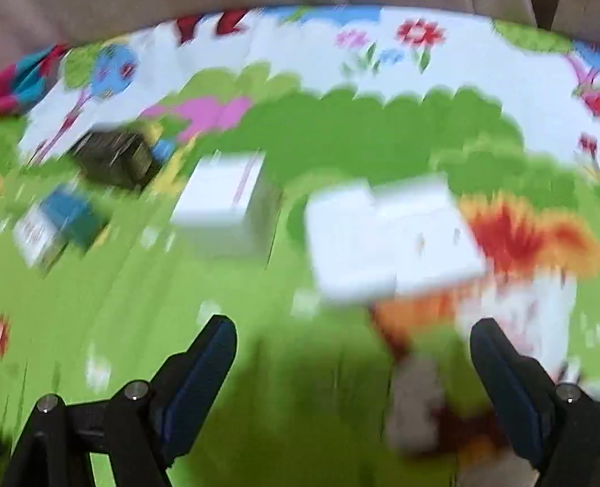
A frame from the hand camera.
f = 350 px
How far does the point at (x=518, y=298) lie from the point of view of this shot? 13.9 centimeters
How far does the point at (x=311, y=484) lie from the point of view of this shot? 11.5 centimeters
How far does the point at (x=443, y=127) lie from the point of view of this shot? 21.5 centimeters
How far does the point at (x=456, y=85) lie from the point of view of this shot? 22.9 centimeters
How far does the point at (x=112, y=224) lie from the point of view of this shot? 23.2 centimeters
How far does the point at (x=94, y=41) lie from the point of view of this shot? 39.1 centimeters
